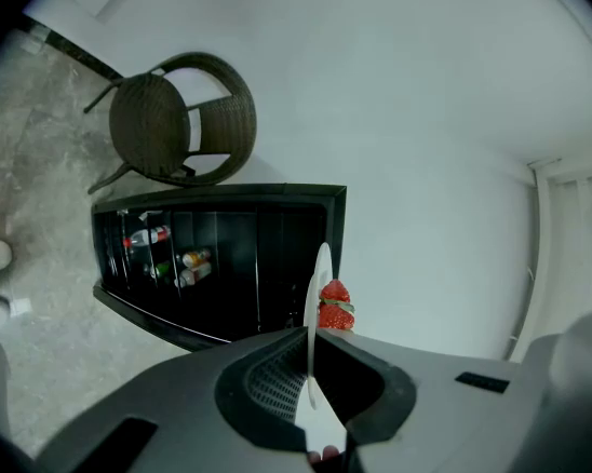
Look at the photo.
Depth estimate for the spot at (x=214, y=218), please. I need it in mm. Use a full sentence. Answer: Along the camera's viewing axis, the spot at (x=214, y=218) is 636 mm out.
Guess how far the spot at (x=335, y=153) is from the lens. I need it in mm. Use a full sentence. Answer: The depth of the spot at (x=335, y=153) is 812 mm.
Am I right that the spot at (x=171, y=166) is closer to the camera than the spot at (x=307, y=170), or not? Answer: Yes
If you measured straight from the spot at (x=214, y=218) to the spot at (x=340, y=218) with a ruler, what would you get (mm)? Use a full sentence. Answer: The vector from the spot at (x=214, y=218) to the spot at (x=340, y=218) has a length of 541 mm.
